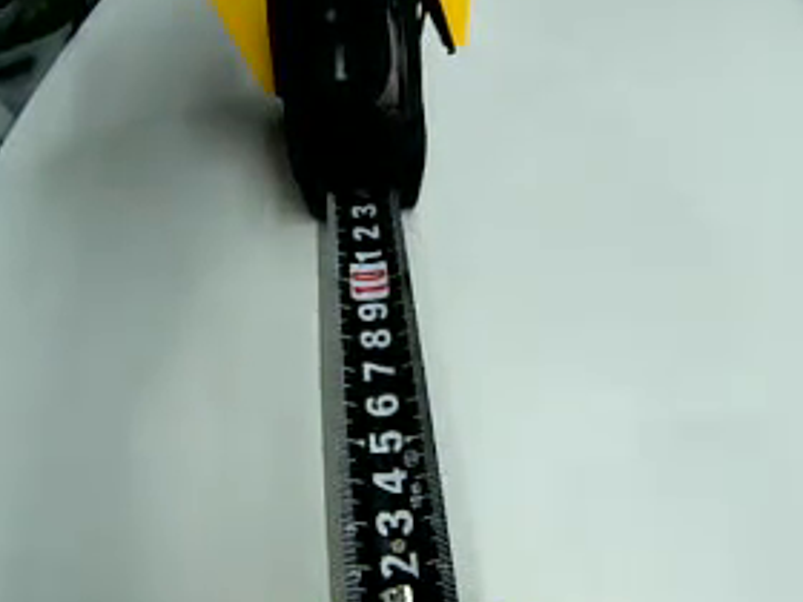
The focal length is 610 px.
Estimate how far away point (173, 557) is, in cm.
13.5
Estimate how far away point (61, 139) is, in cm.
25.1
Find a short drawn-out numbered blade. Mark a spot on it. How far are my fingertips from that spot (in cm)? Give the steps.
Where the fingertips would meet: at (425, 595), depth ≈ 12.5 cm
Short drawn-out numbered blade: at (391, 511), depth ≈ 13.1 cm
Forward = object depth - fingertip depth = 13.1 - 12.5 = 0.6 cm
Right of the fingertips ≈ -0.8 cm
Down from the fingertips ≈ -1.8 cm
Total distance = sqrt(forward^2 + right^2 + down^2) = sqrt(0.6^2 + (-0.8)^2 + (-1.8)^2) = 2.1 cm
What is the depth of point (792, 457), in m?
0.14
